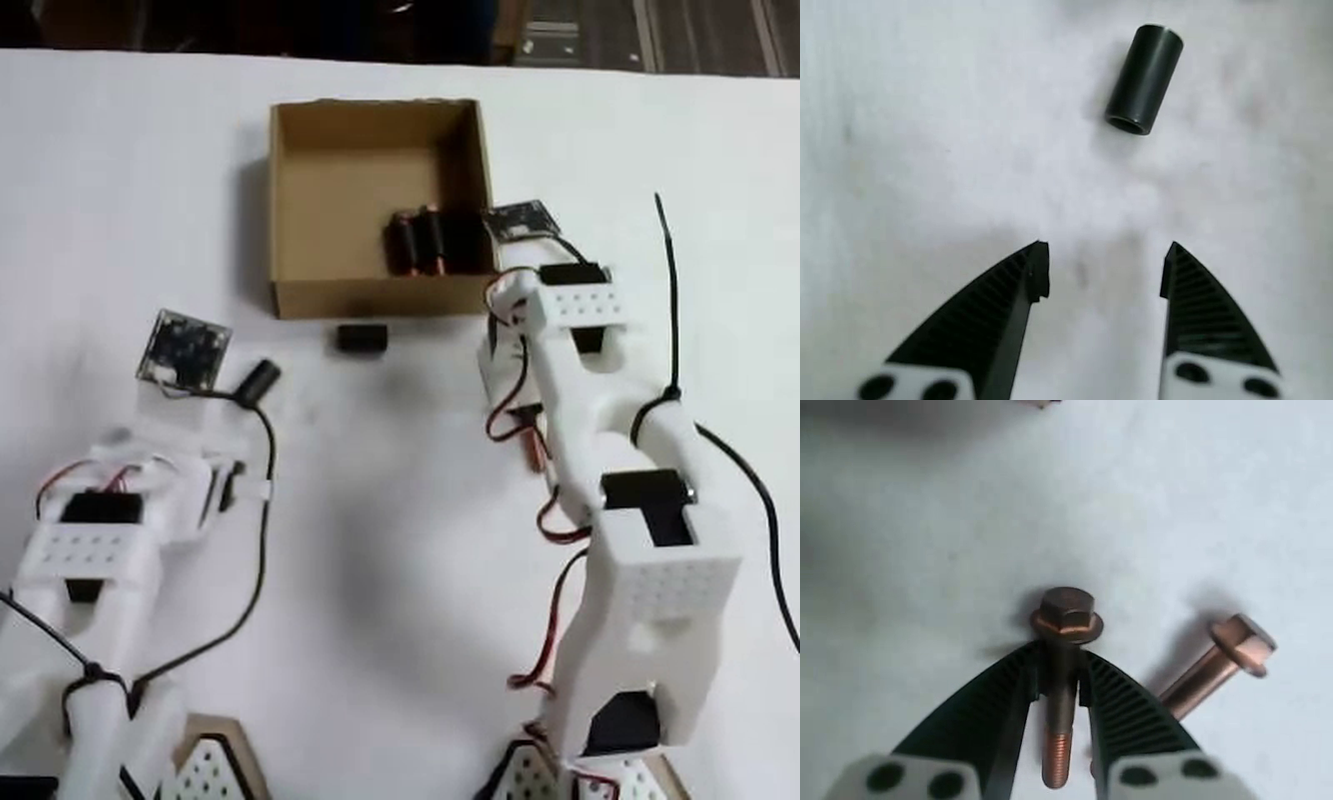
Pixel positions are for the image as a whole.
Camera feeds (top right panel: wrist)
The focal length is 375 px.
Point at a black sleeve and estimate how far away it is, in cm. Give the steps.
Position in the image: (1145, 80)
Edge pixels: (1121, 70), (1166, 87)
Size in pixels = sqrt((1166 - 1121)^2 + (87 - 70)^2) = 48 px
Physical size: about 1.7 cm
Distance = focal length * physical size / size in pixels = 375 * 1.7 / 48 = 13.3 cm
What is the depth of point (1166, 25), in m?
0.148
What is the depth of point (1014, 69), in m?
0.156
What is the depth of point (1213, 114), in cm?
14.2
